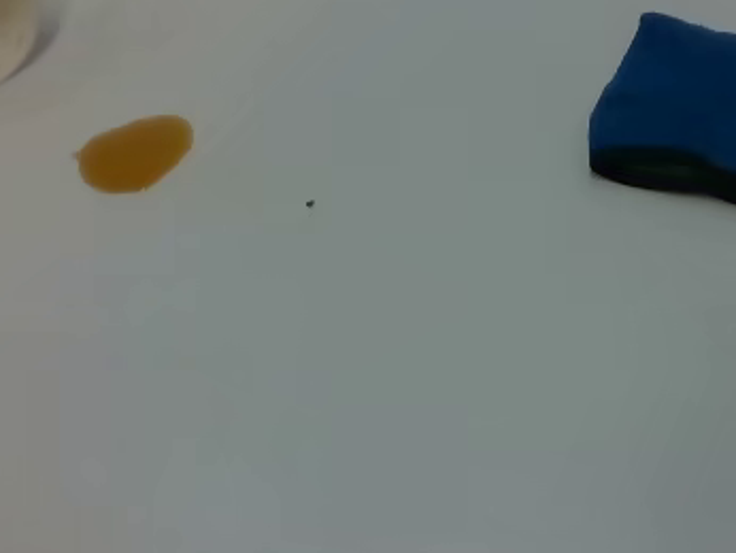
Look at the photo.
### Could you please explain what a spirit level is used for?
A spirit level is used to check whether a surface is perfectly horizontal or vertical.

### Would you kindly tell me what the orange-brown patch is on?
On the pale surface

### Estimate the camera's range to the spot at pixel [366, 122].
63.5 cm

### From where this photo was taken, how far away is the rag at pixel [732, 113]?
59.2 cm

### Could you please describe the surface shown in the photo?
It is a plain, smooth, pale grey or white surface.

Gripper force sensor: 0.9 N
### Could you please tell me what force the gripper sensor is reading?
The gripper force sensor is reading 0.9 N.

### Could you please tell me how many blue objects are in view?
There is one blue object in view.

